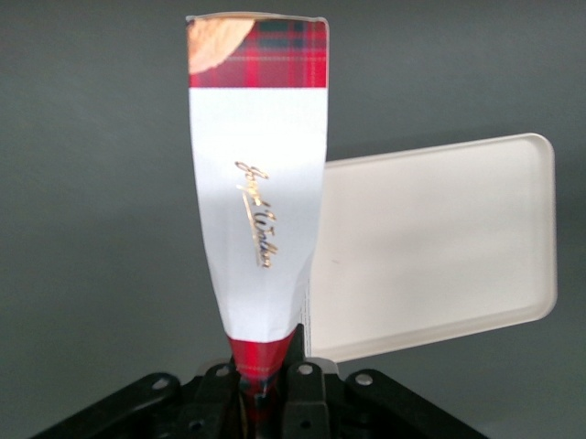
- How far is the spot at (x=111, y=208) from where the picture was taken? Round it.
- ~0.40 meters
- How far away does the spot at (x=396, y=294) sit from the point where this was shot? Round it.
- ~0.48 meters
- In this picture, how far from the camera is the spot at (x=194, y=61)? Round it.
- ~0.09 meters
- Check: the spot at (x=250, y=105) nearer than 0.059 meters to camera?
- no
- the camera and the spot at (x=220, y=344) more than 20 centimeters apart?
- yes
